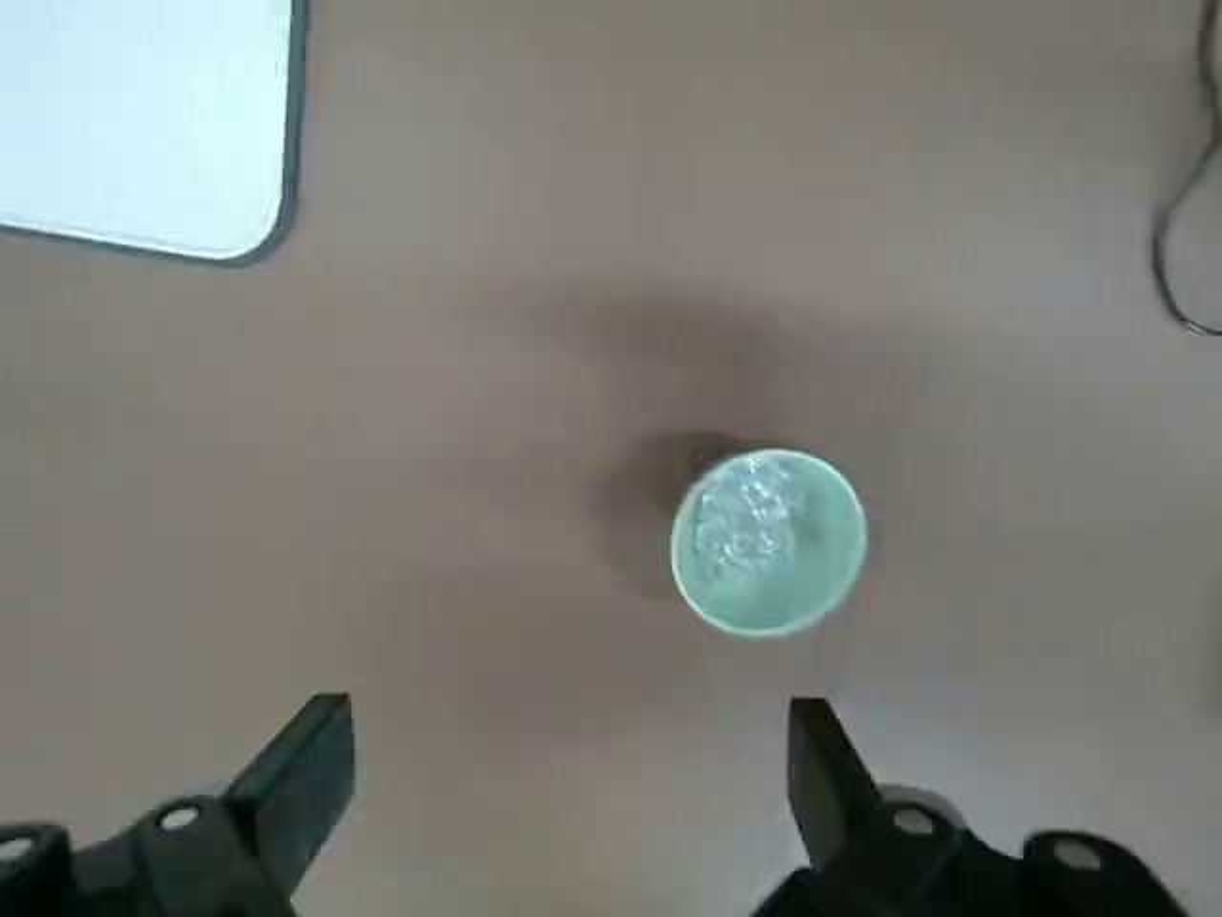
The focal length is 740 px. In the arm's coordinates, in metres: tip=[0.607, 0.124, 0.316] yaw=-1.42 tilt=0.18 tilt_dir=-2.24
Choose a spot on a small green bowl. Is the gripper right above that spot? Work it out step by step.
Small green bowl: pixel (812, 583)
Spot straight below the gripper: (548, 421)
Error right in the picture ≈ 0.171 m
Error up in the picture ≈ -0.109 m
Picture right, in the arm's axes = (cos(yaw), sin(yaw)) = (cos(-1.42), sin(-1.42)) = (0.150, -0.989)
Picture up, in the arm's axes = (-sin(yaw), cos(yaw)) = (0.989, 0.150)
Move = error right × picture right + error up × picture up = 0.171 × (0.150, -0.989) + (-0.109) × (0.989, 0.150) = (-0.082, -0.185) m
Target = tip + move = (0.607, 0.124) + (-0.082, -0.185) = (0.525, -0.061) m
Length of the move = √((-0.082)² + (-0.185)²) = 0.202 m
Lined up (within 0.02 m)? 0.202 ≥ 0.02, so no
